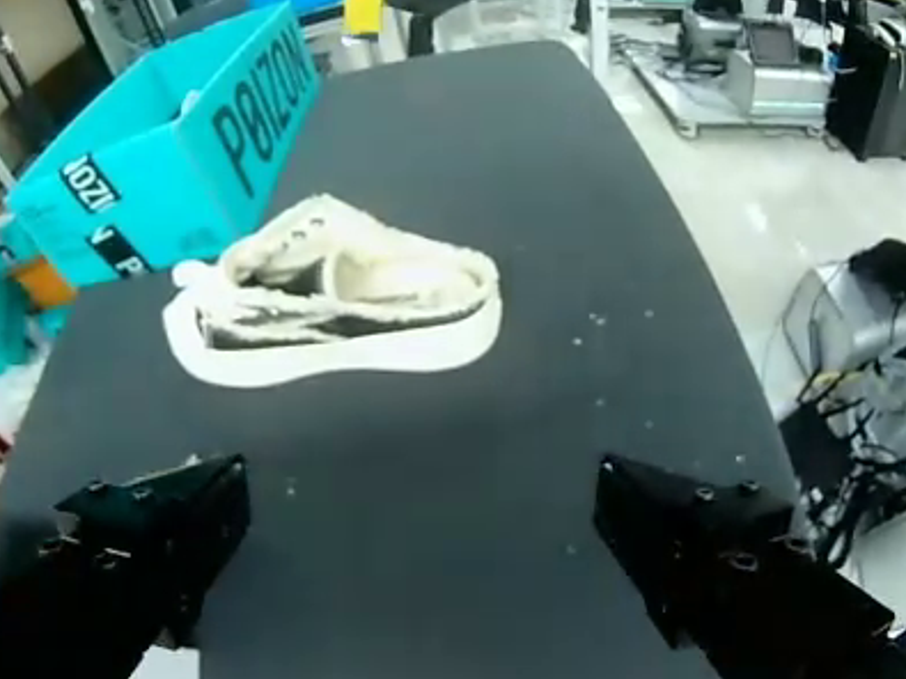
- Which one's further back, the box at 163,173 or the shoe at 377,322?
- The box.
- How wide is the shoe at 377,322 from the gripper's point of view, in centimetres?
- 12.3 centimetres.
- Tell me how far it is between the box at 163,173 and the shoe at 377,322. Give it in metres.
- 0.257 metres.
